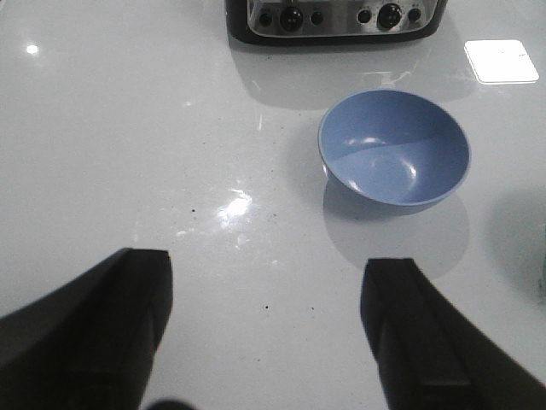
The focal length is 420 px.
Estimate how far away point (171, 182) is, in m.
0.418
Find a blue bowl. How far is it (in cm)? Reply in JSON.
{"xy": [394, 146], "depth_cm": 43.3}
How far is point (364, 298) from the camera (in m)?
0.108
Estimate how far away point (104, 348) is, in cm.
7.9
